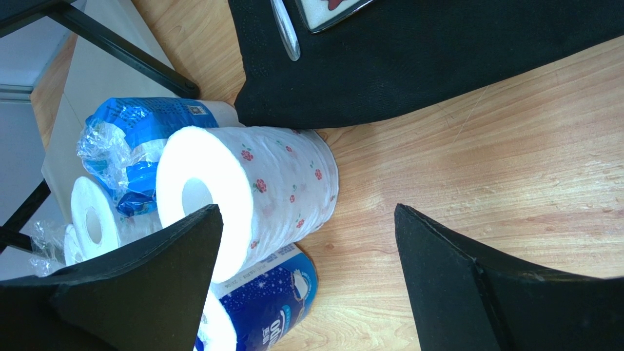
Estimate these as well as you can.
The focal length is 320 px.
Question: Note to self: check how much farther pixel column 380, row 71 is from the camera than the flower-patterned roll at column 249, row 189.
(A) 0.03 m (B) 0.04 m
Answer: (B)

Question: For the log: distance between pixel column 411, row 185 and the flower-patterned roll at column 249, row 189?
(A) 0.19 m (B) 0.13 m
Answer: (B)

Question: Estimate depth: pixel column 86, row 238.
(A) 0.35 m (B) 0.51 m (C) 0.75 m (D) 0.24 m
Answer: (A)

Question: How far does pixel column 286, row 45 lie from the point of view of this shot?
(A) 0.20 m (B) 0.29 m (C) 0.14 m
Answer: (B)

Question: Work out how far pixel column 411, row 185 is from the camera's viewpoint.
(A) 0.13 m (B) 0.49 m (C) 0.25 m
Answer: (C)

